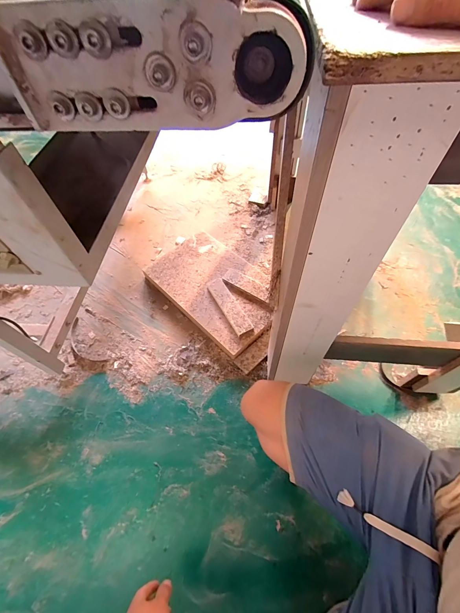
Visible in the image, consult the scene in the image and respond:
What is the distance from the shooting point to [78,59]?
0.205 m

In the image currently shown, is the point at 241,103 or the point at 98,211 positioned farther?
the point at 98,211

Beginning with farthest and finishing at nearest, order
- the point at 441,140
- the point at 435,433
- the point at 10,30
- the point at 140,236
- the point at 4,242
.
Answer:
the point at 140,236 > the point at 435,433 > the point at 4,242 > the point at 441,140 > the point at 10,30

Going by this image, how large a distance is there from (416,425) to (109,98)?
104.3cm

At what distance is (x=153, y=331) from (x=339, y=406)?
0.707 m

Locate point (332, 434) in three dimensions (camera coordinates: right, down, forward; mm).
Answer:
(187, 232, 499)

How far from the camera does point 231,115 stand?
22.3 cm

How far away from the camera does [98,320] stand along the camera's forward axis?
3.493 ft

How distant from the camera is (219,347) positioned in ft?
3.197

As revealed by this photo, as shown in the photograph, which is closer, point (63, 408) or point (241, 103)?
point (241, 103)

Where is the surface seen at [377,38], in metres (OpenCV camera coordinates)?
(0.128, -0.232, 0.238)

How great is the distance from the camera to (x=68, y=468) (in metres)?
0.787

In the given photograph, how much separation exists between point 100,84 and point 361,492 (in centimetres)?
63.2

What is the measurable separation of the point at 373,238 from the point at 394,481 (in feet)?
1.288

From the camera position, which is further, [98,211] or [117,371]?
[117,371]

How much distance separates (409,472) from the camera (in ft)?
1.474

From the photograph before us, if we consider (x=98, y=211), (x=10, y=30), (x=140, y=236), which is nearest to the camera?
(x=10, y=30)

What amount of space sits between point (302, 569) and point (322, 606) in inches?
2.84

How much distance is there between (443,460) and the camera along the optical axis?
0.447m

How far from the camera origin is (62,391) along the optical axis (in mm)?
917

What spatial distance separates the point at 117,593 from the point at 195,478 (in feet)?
0.928

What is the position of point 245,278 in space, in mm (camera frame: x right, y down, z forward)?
(60, -107, 1062)

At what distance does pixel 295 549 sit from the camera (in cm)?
67.1
